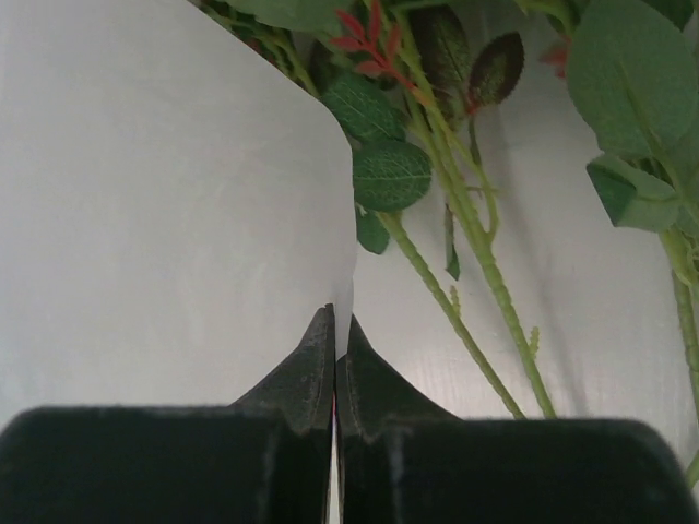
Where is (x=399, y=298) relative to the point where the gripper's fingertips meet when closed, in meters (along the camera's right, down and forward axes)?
(0.031, 0.002, 0.100)

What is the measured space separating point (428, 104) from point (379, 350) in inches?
5.47

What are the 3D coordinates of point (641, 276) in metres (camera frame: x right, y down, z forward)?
(0.116, 0.006, 0.188)

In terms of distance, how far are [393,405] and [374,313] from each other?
18.4cm

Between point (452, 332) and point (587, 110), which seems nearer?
point (587, 110)

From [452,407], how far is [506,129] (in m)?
0.14

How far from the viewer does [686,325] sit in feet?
0.60

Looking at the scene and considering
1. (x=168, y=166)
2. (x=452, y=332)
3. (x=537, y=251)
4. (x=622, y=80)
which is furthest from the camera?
(x=452, y=332)

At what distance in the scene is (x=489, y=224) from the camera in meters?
0.21

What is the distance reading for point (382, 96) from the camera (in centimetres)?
18.8

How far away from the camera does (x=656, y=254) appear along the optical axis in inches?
7.22

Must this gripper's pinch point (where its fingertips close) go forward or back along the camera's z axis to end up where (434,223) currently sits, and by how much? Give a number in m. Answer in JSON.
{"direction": "forward", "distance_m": 0.079}

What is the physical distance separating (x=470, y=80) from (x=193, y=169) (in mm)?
110

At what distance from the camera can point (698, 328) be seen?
0.18 meters

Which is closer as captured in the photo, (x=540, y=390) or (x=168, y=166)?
(x=168, y=166)

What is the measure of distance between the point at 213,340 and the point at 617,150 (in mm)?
165

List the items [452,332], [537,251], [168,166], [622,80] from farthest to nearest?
[452,332] > [537,251] > [168,166] > [622,80]

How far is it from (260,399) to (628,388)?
18.2 centimetres

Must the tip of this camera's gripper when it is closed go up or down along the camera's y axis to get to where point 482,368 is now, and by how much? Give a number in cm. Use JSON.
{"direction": "down", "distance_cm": 3.3}

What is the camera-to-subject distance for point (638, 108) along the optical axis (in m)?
0.15

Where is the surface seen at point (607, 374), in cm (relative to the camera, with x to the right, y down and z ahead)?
(11.1, 4.9, 20.3)

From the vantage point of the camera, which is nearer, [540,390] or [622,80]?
[622,80]

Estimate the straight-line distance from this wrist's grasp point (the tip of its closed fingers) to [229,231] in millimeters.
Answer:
56

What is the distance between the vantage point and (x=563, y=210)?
7.76 inches

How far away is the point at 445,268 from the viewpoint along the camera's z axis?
0.752 feet

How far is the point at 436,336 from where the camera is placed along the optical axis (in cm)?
24.3

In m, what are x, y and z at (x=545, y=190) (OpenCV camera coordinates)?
(0.082, -0.030, 0.199)
